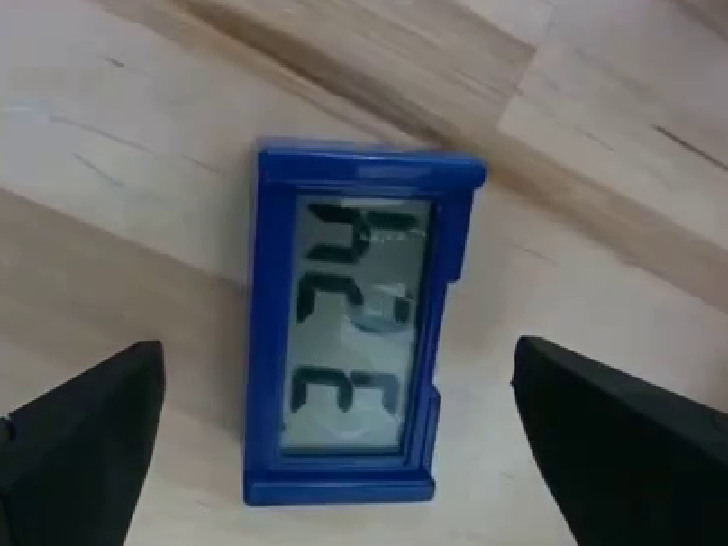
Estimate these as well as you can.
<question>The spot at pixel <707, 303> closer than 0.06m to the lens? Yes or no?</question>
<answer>No</answer>
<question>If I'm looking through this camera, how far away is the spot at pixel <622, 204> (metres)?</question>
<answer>0.114</answer>
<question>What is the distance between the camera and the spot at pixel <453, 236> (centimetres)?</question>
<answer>9.9</answer>
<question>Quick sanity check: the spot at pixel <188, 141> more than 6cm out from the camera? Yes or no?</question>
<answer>Yes</answer>
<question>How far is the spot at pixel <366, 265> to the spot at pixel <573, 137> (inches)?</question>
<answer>1.7</answer>
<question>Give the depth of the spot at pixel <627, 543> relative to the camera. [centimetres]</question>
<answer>8.2</answer>
